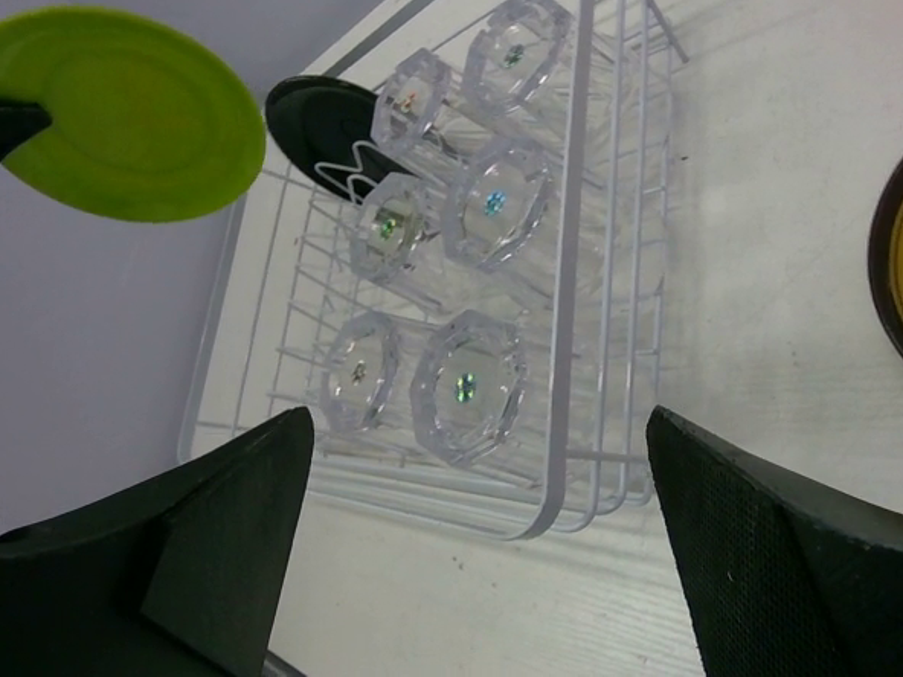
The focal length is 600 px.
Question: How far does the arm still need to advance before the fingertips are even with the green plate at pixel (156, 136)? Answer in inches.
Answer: Approximately 9.3 in

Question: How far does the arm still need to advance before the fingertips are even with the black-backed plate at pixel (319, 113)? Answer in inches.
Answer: Approximately 12.0 in

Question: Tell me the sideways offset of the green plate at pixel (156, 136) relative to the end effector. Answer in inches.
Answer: Left: 7.8 in

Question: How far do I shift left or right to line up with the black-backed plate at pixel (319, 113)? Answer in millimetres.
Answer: Left: 116 mm

